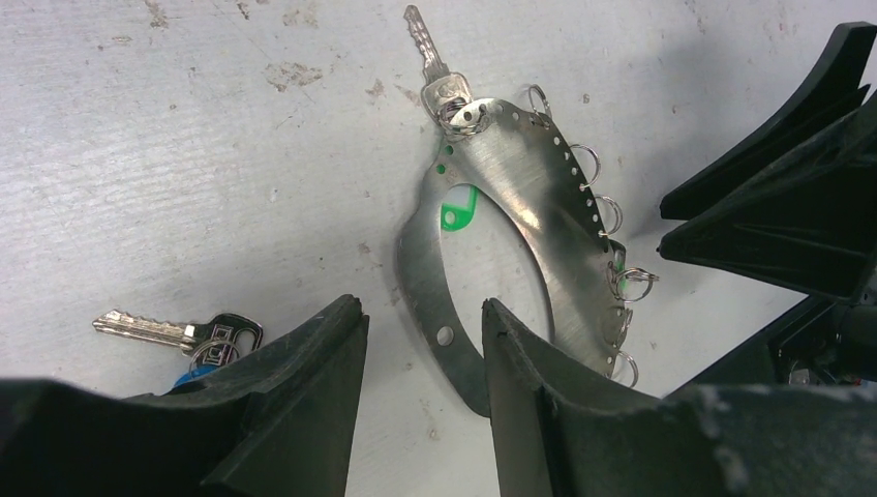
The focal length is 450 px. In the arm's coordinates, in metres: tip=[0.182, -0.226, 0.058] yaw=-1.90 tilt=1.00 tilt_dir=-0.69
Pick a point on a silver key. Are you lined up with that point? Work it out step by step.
Silver key: pixel (446, 88)
Spot straight below the gripper: (369, 294)
Error right in the picture ≈ 0.035 m
Error up in the picture ≈ 0.095 m
Picture right, in the arm's axes = (cos(yaw), sin(yaw)) = (cos(-1.90), sin(-1.90)) = (-0.323, -0.946)
Picture up, in the arm's axes = (-sin(yaw), cos(yaw)) = (0.946, -0.323)
Move = error right · picture right + error up · picture up = 0.035 · (-0.323, -0.946) + 0.095 · (0.946, -0.323) = (0.079, -0.064) m
New position = tip + move = (0.182, -0.226) + (0.079, -0.064) = (0.261, -0.290) m
Length of the move = √(0.079² + (-0.064)²) = 0.102 m
Lined up (within 0.02 m)? 0.102 ≥ 0.02, so no
